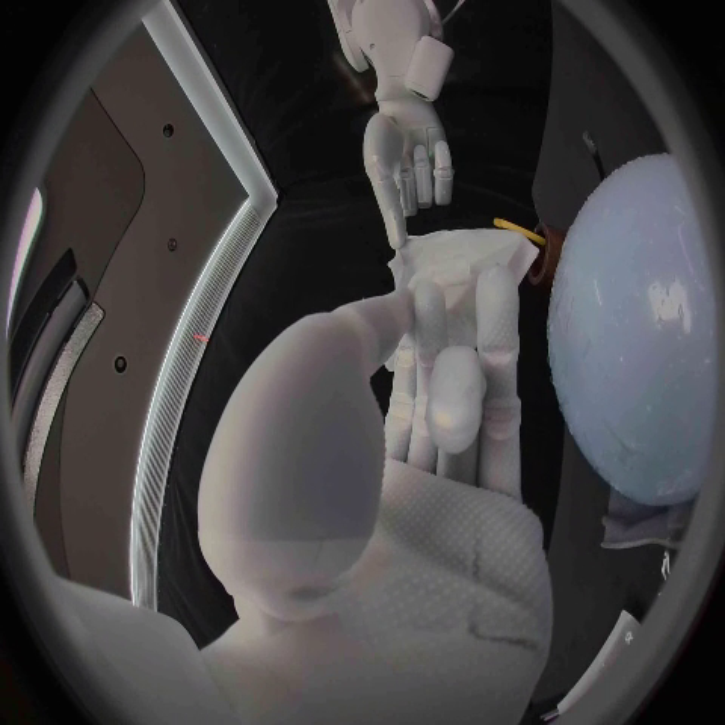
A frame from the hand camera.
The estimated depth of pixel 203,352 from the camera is 102.5 cm.
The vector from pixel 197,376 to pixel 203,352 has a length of 12.6 cm.
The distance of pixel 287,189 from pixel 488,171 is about 129.3 cm.
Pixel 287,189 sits 122.7 cm from the camera.
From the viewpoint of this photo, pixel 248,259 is 117.0 cm away.
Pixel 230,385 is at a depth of 89.5 cm.
